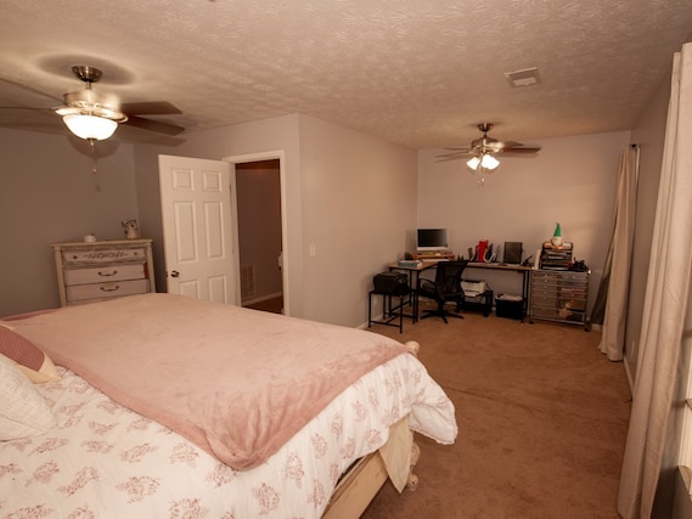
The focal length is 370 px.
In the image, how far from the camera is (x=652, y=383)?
1608 mm

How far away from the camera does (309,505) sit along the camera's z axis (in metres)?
1.17

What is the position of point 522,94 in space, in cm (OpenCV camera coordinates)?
(142, -133, 298)

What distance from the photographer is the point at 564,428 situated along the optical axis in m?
2.54

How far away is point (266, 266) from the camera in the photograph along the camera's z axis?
620 cm

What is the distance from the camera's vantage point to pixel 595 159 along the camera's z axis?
4687mm

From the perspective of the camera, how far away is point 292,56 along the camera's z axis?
7.20 ft

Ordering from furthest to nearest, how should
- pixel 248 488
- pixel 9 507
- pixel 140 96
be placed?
pixel 140 96 > pixel 248 488 > pixel 9 507

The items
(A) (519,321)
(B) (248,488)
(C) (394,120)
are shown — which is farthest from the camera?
(A) (519,321)

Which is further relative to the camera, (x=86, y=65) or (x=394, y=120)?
(x=394, y=120)

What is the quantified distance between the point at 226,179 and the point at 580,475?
386cm

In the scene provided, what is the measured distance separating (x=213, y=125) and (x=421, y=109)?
7.22 feet

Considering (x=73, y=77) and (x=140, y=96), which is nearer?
(x=73, y=77)

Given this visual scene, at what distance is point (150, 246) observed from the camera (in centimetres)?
432

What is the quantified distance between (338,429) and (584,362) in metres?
3.28

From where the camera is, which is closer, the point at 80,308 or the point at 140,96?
the point at 80,308

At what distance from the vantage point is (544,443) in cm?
237

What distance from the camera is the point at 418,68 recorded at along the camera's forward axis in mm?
2408

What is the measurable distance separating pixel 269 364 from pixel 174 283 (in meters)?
2.37

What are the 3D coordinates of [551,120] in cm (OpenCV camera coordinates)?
(217, -146, 390)

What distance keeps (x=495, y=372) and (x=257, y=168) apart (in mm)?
4544

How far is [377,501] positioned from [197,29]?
8.55ft

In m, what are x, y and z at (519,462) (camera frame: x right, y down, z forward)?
(1.03, 1.21, 2.19)
